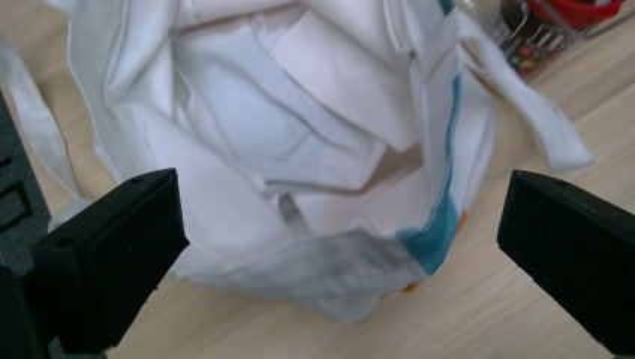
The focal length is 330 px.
Q: camera to point column 604, row 62 longer than camera to point column 17, row 180? (yes/no)
A: no
Q: Quick one: depth of point column 619, row 199? A rough figure will do. Don't use digits.
A: twenty-four centimetres
Q: Let me know the depth of point column 219, row 278. A rough figure will do. Don't use digits.
A: fifteen centimetres
Q: in the picture how much farther away point column 346, row 214 is than point column 228, row 247
A rough figure will do. Don't use digits.
A: four centimetres
Q: What's the depth of point column 457, row 20 in this frame? A rough figure will do. Don't use digits.
A: seventeen centimetres
Q: Tell me the distance between point column 457, row 20 and point column 619, row 199. A rough figure will do. Don't use digits.
A: twenty centimetres
